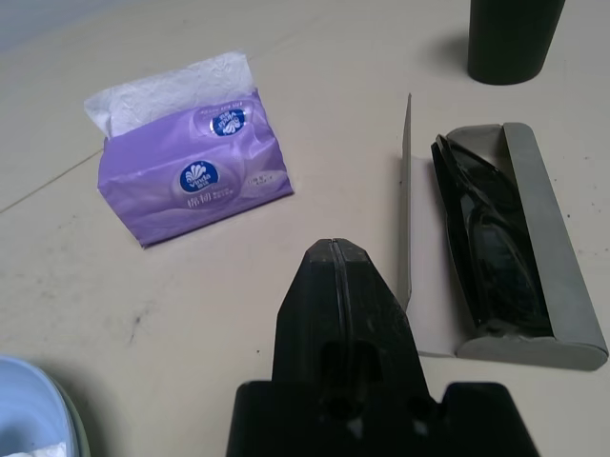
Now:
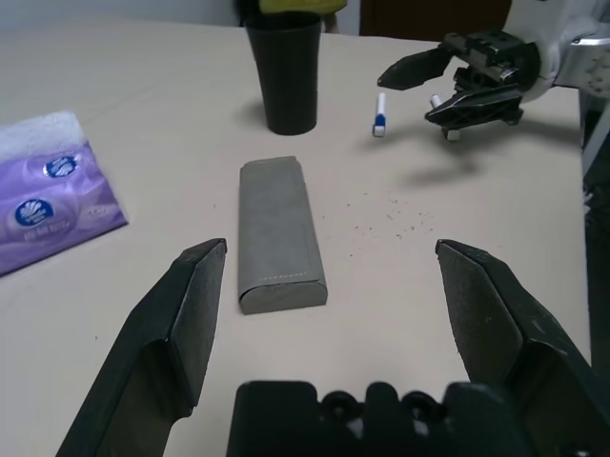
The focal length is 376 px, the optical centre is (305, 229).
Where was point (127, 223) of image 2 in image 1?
[293, 192]
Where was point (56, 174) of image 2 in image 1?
[223, 132]
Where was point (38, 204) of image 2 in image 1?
[203, 167]
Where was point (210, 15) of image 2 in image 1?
out of view
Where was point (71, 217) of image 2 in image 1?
[235, 184]
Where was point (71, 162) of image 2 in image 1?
[240, 117]
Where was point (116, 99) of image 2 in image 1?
[277, 35]
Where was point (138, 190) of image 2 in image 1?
[304, 150]
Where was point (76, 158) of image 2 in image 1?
[245, 112]
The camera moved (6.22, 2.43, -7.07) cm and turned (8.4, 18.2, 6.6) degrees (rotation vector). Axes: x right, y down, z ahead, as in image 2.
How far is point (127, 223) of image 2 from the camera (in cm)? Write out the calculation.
In image 1: (293, 192)
Lens distortion: small
Corrected for the turn = (293, 192) rotated by (-8.4, -18.2, -6.6) degrees = (167, 256)
Disparity in x = 167 − 127 = 40 px
Pixels from centre = 167 − 305 = -138 px
Depth = (focal length × move right − pixels from centre × move ahead) ÷ disparity = (376 × 6.22 − (-138) × (-7.07)) ÷ 40 = (2338.72 − 975.66) ÷ 40 = 1363.06 ÷ 40 = 34.1 cm
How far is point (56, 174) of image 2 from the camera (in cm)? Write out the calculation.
In image 1: (223, 132)
Lens distortion: small
Corrected for the turn = (223, 132) rotated by (-8.4, -18.2, -6.6) degrees = (79, 199)
Disparity in y = 199 − 174 = 25 px
Pixels from centre = 199 − 229 = -30 px
Depth = (focal length × move down − pixels from centre × move ahead) ÷ disparity = (376 × 2.43 − (-30) × (-7.07)) ÷ 25 = (913.68 − 212.1) ÷ 25 = 701.58 ÷ 25 = 28.1 cm
